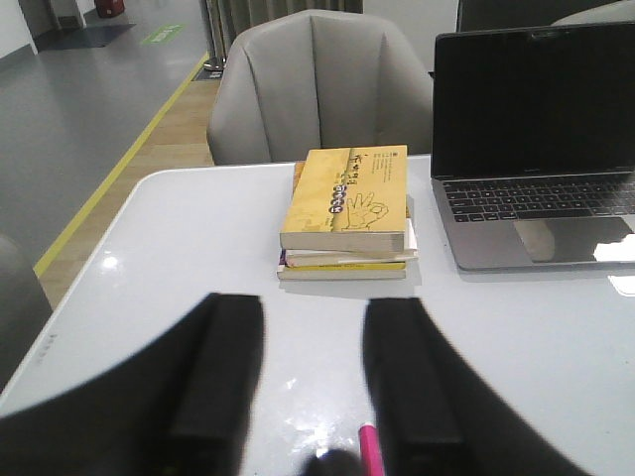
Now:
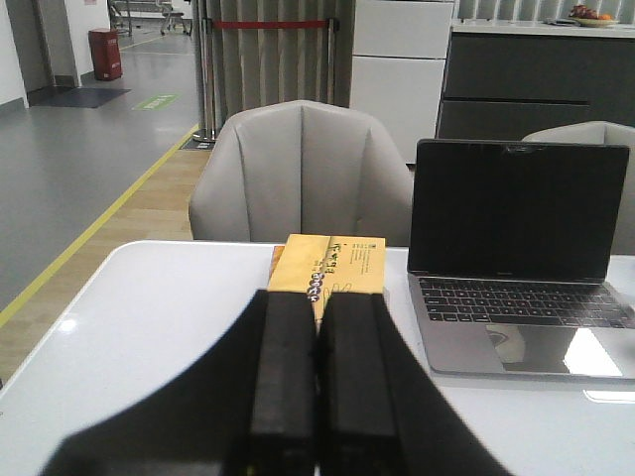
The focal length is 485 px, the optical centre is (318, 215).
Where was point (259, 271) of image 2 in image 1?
[282, 189]
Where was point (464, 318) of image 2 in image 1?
[491, 217]
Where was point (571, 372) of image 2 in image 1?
[600, 260]
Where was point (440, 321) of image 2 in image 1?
[466, 222]
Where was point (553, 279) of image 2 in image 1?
[582, 171]
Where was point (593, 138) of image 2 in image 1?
[626, 15]
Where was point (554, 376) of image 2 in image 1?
[582, 265]
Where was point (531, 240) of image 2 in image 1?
[559, 133]
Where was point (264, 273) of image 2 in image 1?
[287, 191]
